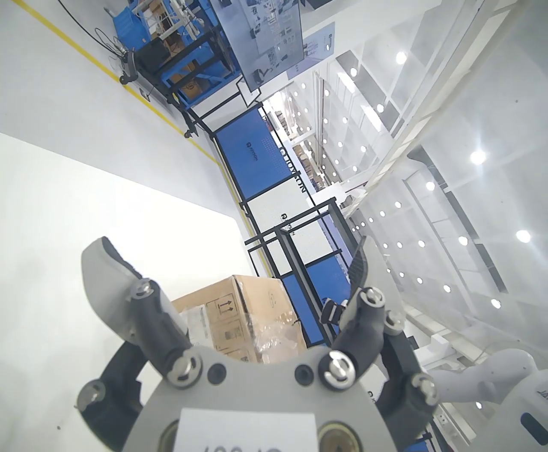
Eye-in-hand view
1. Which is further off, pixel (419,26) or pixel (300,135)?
Pixel (300,135).
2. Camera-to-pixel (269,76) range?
2.42 meters.
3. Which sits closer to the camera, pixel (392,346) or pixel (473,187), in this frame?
Pixel (392,346).
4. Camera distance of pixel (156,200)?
0.48 meters.
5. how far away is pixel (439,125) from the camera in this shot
3.78 meters.
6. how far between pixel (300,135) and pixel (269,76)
2.90 meters.
